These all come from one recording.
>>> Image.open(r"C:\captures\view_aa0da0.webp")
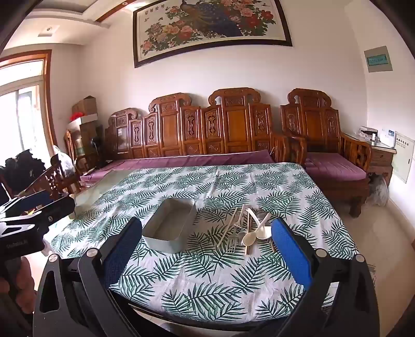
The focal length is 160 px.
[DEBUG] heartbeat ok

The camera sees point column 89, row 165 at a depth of 1.61 m.
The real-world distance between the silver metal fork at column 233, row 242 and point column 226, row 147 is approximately 1.24 m.
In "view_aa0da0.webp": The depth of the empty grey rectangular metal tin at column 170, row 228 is 0.50 m.
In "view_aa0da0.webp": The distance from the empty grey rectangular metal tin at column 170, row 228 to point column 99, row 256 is 0.46 m.
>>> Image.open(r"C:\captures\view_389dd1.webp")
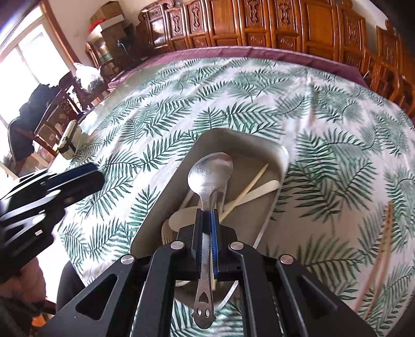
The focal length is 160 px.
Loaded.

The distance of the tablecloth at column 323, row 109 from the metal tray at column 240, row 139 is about 0.24 m.
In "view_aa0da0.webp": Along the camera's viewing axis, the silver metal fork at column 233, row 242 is 0.42 m out.
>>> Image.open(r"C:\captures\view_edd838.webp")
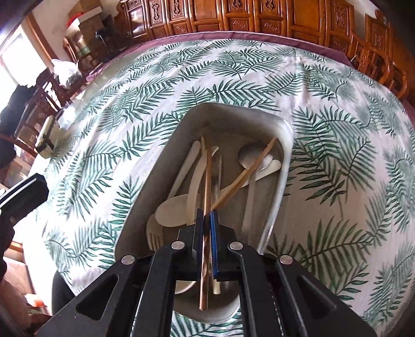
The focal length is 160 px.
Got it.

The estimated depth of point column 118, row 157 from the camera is 0.24 m.
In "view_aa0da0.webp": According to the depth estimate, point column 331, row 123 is 1.23 m from the camera.
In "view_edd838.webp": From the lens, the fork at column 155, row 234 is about 0.16 m away.
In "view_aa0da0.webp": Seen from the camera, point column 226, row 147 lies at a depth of 1.56 m.
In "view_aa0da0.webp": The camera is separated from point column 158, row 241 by 0.39 m.
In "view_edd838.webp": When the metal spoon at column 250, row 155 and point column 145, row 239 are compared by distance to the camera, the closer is point column 145, row 239.
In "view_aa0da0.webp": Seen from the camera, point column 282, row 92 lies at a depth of 1.33 m.
